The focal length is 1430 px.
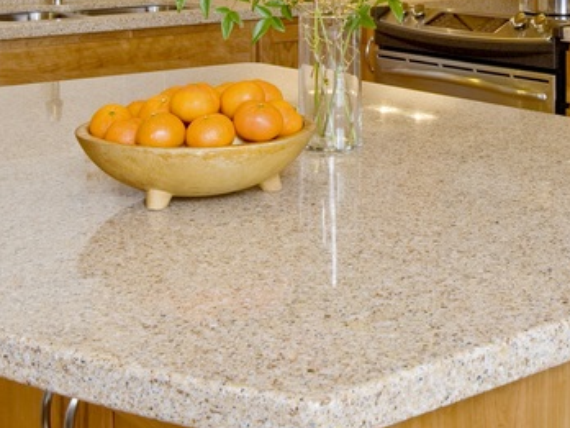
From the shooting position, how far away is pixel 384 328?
1.25 m

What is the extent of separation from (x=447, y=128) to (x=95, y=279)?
3.19ft

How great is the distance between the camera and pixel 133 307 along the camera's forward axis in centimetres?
133

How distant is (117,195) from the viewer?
5.95 ft

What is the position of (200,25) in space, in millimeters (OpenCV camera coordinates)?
(-250, -559, 4237)

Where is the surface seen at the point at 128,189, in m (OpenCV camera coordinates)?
(-0.20, -0.03, 1.85)

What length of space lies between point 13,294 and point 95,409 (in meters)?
0.16

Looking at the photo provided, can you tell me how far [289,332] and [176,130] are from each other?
529 mm

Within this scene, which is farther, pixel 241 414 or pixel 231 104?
pixel 231 104

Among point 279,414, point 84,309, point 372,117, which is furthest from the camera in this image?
point 372,117

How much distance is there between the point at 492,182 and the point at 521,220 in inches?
8.5

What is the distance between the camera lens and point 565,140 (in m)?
2.14

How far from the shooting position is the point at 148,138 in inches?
66.9

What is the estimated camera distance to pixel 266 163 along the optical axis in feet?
5.67

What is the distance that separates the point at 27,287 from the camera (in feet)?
4.59

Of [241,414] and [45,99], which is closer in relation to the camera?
[241,414]

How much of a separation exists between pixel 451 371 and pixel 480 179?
2.43ft

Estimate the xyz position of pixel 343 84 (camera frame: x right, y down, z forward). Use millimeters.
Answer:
(83, -184, 2030)

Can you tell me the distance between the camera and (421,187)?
6.01 feet

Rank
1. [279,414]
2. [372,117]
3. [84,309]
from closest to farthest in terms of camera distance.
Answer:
[279,414] < [84,309] < [372,117]

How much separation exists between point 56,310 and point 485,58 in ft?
8.93

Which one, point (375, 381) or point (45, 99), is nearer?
point (375, 381)

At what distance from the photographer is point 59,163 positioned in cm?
202
